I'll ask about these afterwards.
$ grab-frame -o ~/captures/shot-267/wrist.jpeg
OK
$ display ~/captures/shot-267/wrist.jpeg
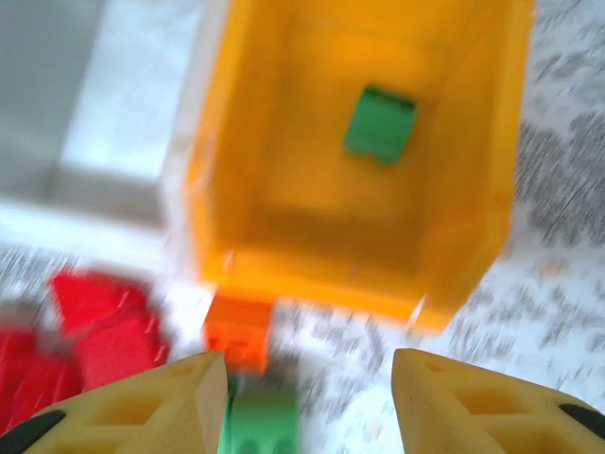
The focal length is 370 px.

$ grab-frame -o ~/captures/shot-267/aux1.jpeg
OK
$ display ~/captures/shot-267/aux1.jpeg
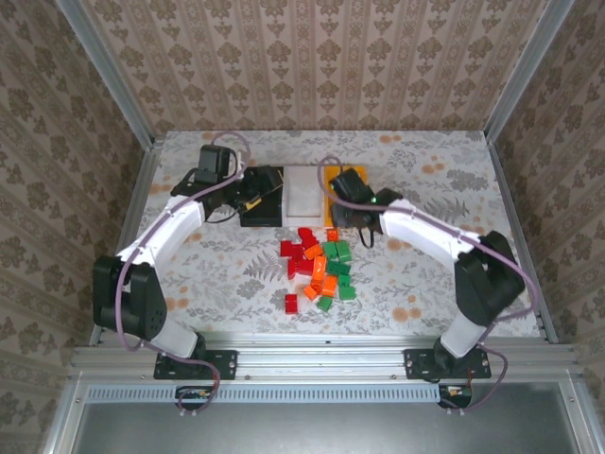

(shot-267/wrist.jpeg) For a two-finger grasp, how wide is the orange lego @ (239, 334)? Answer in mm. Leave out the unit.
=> 32
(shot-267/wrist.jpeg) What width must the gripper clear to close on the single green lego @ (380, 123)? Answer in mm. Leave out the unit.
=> 32
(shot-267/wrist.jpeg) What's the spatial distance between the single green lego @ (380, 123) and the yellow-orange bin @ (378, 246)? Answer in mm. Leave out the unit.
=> 68
